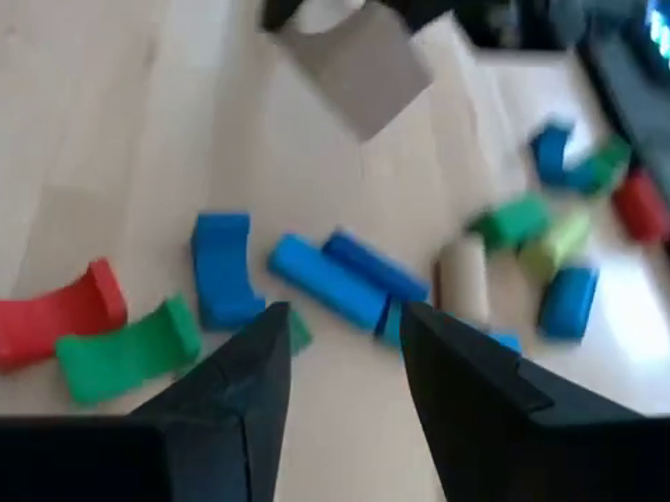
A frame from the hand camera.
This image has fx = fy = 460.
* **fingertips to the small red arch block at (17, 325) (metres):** 0.168
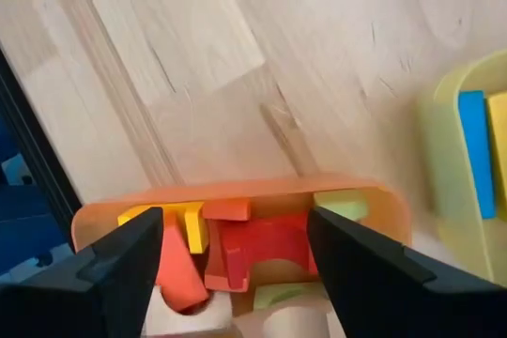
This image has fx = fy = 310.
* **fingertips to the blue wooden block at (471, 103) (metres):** 0.159
